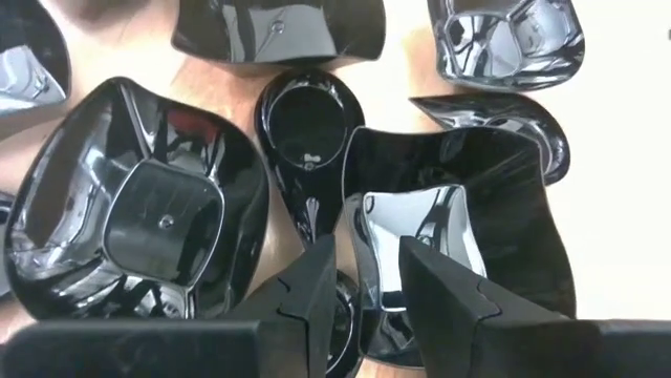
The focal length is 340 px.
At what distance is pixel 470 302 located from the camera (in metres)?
0.06

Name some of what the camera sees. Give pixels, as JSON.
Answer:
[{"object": "square plate", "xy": [420, 236]}]

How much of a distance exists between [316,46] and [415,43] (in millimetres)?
72

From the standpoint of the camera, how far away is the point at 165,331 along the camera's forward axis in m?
0.03

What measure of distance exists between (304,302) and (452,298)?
30 millimetres

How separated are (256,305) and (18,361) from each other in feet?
0.11

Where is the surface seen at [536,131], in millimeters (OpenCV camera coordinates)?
(106, -31, 177)

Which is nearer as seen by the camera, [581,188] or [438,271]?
[438,271]

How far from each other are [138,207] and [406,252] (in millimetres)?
100

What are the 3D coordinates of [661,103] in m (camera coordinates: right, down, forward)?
(0.206, -0.055, 0.212)

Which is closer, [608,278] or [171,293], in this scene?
[171,293]

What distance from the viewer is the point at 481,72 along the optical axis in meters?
0.17

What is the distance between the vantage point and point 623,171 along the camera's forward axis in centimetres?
19.4

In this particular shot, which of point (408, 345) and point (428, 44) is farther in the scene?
point (428, 44)

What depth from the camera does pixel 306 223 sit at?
15.0 centimetres

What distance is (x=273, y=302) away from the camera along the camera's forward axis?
0.205 feet

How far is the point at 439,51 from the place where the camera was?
0.17 metres

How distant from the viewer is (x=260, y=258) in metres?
0.15
